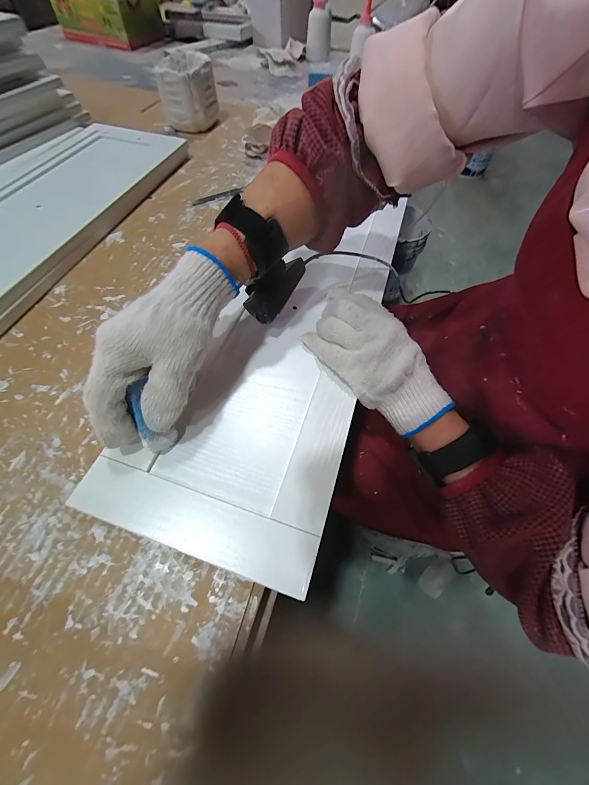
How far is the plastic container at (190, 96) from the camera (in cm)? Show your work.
Endpoints: (186, 49), (186, 133)
True size ≈ 15.9 cm
Apparent size = 133 − 49 = 84 px
Focal length ≈ 290 px
Depth = focal length × true size / apparent size = 290 × 15.9 / 84 = 54.9 cm
